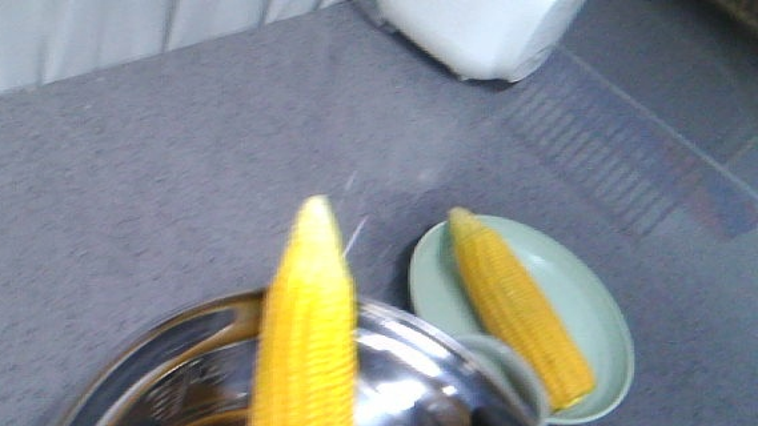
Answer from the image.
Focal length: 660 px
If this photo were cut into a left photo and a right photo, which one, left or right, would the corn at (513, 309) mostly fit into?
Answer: right
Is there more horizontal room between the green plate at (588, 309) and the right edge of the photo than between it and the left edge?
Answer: no
